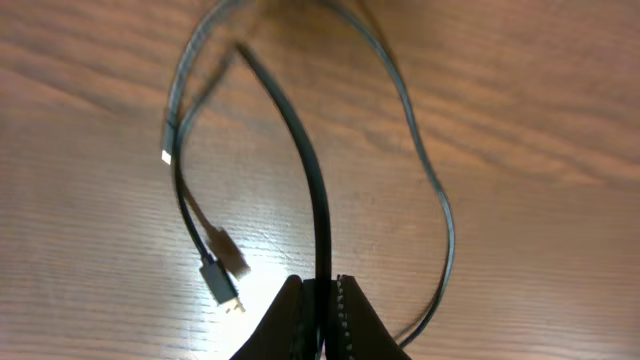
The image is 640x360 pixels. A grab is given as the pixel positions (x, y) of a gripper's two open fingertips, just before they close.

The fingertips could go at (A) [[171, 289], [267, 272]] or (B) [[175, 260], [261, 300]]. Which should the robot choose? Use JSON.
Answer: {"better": "A", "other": "slips"}

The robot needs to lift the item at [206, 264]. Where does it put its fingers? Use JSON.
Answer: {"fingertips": [[197, 291], [243, 270]]}

